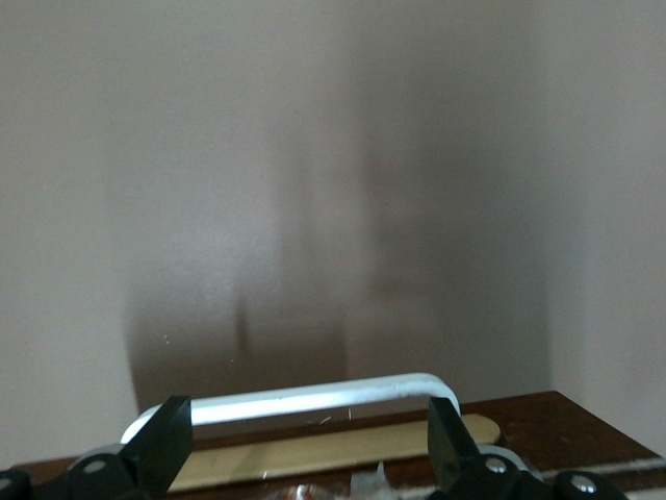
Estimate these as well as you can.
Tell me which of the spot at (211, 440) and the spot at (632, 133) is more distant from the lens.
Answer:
The spot at (632, 133).
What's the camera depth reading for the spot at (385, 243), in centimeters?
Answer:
33.5 cm.
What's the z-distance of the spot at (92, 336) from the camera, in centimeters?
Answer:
32.6 cm.
